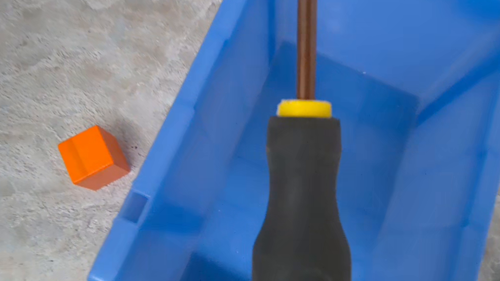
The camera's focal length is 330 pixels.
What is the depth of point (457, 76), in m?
0.22
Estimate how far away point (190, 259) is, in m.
0.24
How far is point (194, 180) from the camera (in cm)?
18.6
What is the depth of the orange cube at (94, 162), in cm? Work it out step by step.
True span ≈ 3.9 cm
Edge pixels: (80, 133), (106, 185)
Apparent span = √((106 - 80)² + (185 - 133)²) = 58 px
Depth = focal length · true span / apparent span = 330 · 3.9 / 58 = 22.2 cm
